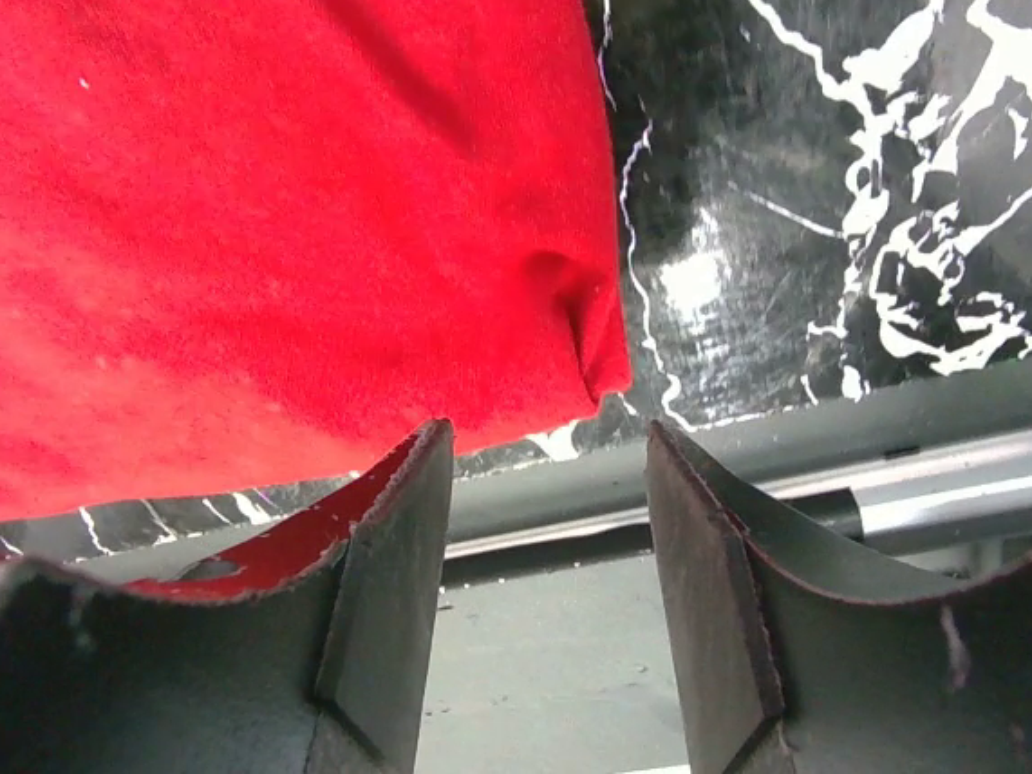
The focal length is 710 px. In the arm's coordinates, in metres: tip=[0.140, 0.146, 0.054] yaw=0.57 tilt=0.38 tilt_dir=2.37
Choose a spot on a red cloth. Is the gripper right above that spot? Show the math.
Red cloth: pixel (291, 196)
Where the gripper would land: (559, 360)
Offset right in the picture ~ -0.065 m
Offset up in the picture ~ 0.040 m
Picture right, in the arm's axes = (cos(yaw), sin(yaw)) = (cos(0.57), sin(0.57)) = (0.842, 0.540)
Picture up, in the arm's axes = (-sin(yaw), cos(yaw)) = (-0.540, 0.842)
Move = offset right * picture right + offset up * picture up = -0.065 * (0.842, 0.540) + 0.040 * (-0.540, 0.842) = (-0.076, -0.001) m
Goal = tip + move = (0.140, 0.146) + (-0.076, -0.001) = (0.064, 0.145) m
Length of the move = sqrt((-0.076)**2 + (-0.001)**2) = 0.076 m
Lined up (within 0.02 m)? 0.076 >= 0.02, so no
